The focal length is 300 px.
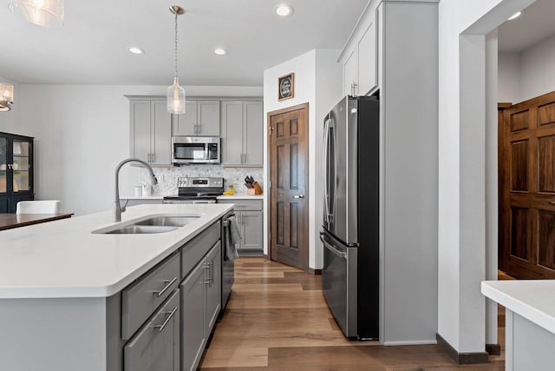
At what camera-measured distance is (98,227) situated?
164cm

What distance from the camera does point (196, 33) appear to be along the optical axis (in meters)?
3.28

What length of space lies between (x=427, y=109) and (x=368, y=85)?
1.78 feet

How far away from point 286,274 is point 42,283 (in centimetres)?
312

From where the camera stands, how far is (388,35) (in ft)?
6.91

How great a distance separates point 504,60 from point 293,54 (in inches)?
97.2

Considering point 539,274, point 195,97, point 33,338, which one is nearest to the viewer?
point 33,338

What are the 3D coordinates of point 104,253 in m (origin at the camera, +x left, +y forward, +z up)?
(0.61, 1.06, -0.24)

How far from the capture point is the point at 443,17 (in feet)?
6.70

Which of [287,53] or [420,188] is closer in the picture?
[420,188]

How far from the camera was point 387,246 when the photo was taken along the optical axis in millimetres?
2088

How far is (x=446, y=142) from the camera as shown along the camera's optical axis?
201 cm

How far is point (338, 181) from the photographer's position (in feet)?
7.56

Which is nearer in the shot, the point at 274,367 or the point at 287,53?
the point at 274,367

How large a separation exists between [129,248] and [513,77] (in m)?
4.30

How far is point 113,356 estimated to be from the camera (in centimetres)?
82

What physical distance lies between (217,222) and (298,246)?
1.81m

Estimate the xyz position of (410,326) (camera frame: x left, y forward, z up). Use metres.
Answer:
(-0.93, 2.09, -0.98)

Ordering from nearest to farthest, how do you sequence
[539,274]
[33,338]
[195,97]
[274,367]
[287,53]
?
[33,338]
[274,367]
[539,274]
[287,53]
[195,97]

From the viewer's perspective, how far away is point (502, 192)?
11.5 feet

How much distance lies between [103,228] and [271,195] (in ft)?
9.33

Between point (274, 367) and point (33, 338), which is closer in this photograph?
point (33, 338)

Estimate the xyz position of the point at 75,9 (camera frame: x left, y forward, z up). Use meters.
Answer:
(1.90, 2.81, 1.65)
